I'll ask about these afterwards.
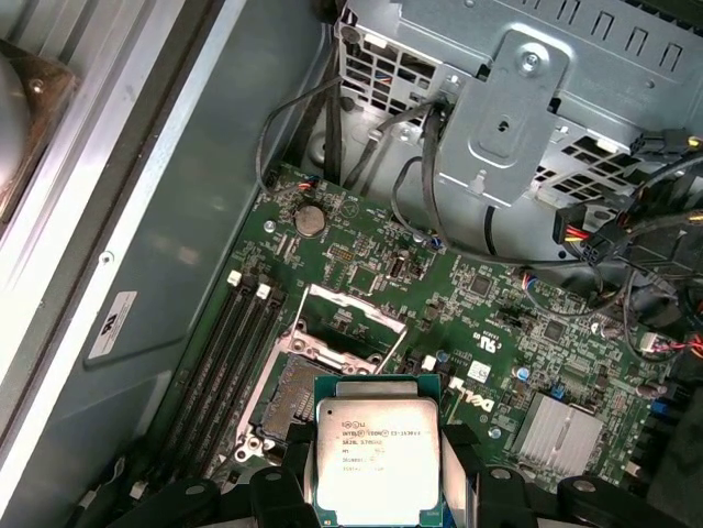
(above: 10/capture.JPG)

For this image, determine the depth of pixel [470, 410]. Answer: 0.29 m.
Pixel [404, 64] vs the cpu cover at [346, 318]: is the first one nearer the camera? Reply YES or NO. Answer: YES.
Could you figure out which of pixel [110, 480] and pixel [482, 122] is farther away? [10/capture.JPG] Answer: Pixel [110, 480].
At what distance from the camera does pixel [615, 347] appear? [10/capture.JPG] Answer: 0.29 m.
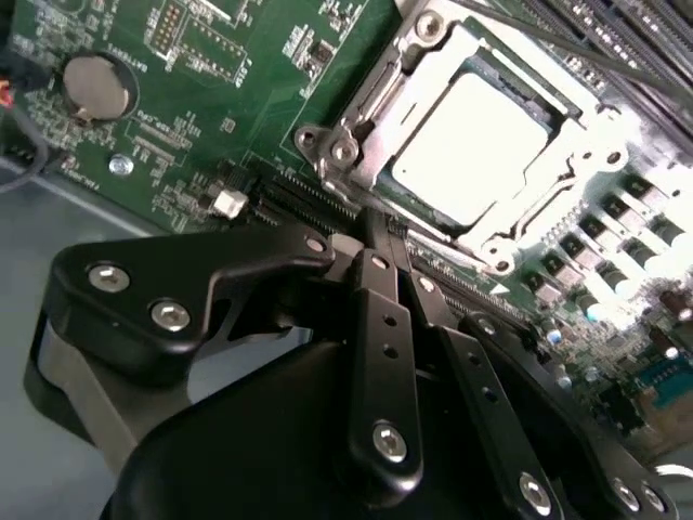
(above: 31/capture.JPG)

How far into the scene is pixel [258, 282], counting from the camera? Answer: 0.10 m.
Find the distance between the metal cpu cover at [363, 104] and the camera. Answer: 0.14 m.
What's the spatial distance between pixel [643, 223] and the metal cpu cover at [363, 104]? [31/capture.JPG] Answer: 0.11 m.
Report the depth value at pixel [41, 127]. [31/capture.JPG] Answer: 0.15 m.
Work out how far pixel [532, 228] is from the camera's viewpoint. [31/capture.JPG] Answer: 0.16 m.
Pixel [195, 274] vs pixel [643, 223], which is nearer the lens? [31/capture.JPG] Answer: Pixel [195, 274].
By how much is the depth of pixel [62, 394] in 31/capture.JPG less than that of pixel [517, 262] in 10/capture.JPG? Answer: 0.21 m.
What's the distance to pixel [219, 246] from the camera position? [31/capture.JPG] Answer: 0.09 m.
